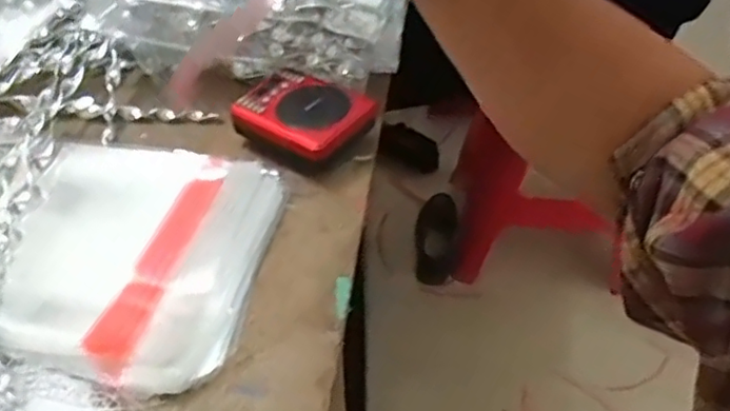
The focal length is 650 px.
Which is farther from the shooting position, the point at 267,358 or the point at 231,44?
the point at 231,44

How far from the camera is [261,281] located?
20.68 inches

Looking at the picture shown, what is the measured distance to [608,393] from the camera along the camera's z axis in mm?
1272

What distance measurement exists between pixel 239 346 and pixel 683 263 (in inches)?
11.74

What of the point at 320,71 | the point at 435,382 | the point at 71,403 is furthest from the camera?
the point at 435,382

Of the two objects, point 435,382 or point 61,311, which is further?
point 435,382

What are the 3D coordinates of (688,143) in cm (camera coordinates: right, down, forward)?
(14.8, -2.8, 32.7)

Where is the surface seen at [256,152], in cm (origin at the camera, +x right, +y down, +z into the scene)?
(-11.1, -5.4, 65.2)

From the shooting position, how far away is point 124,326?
18.89 inches

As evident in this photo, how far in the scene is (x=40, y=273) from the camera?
537mm

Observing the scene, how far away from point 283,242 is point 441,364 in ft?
2.947

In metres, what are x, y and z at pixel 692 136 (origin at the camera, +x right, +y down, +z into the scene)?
(0.150, -0.031, 0.327)

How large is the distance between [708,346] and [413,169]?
1499 mm

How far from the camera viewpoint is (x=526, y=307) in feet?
4.613

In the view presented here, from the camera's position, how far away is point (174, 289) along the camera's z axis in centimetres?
50.6

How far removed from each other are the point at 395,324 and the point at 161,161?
910 millimetres

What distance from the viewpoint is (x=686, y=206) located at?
12.57 inches

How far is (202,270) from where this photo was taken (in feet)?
1.722

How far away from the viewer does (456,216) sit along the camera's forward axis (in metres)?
1.640

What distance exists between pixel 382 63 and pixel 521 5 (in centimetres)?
35.6

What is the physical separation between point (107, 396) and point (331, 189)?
10.77 inches

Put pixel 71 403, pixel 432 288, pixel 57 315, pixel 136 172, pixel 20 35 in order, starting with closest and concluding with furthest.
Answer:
1. pixel 71 403
2. pixel 57 315
3. pixel 136 172
4. pixel 20 35
5. pixel 432 288

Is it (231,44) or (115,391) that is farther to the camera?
(231,44)
